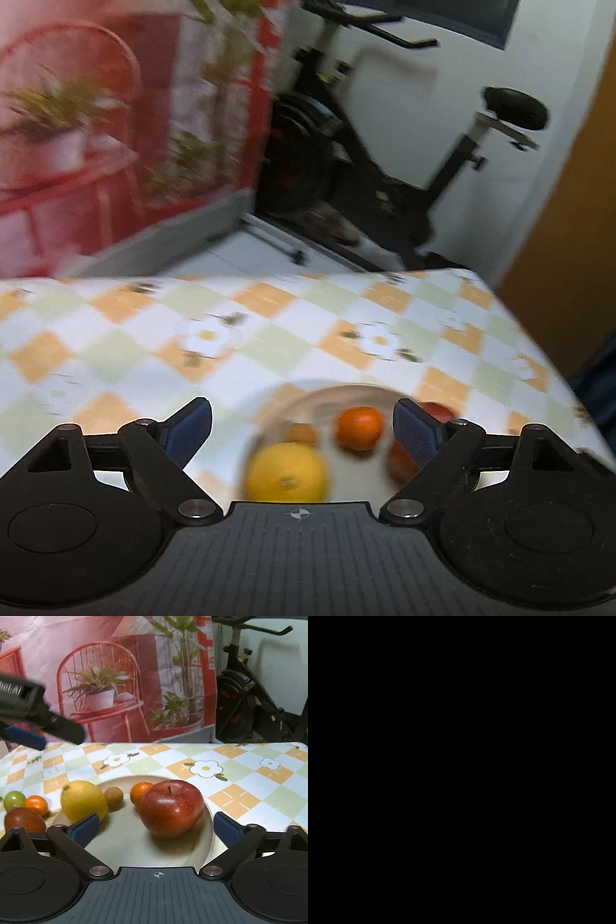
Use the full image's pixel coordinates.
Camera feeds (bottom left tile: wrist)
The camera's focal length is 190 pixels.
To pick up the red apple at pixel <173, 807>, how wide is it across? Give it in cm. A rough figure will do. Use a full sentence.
The width across the red apple at pixel <173, 807> works out to 6 centimetres.
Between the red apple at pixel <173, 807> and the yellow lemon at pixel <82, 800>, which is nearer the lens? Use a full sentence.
Of the yellow lemon at pixel <82, 800> and the red apple at pixel <173, 807>, nearest the camera position is the red apple.
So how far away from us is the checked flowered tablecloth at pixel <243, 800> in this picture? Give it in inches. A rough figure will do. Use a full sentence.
In this image, the depth of the checked flowered tablecloth at pixel <243, 800> is roughly 10 inches.
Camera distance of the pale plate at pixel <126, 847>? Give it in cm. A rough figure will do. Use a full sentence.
In camera coordinates, the pale plate at pixel <126, 847> has a depth of 20 centimetres.
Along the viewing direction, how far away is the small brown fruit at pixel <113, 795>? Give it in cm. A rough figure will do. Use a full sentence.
The small brown fruit at pixel <113, 795> sits 25 centimetres from the camera.
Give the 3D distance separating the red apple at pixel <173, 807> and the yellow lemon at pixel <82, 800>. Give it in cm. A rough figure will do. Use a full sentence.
The estimated distance from the yellow lemon at pixel <82, 800> to the red apple at pixel <173, 807> is 10 centimetres.
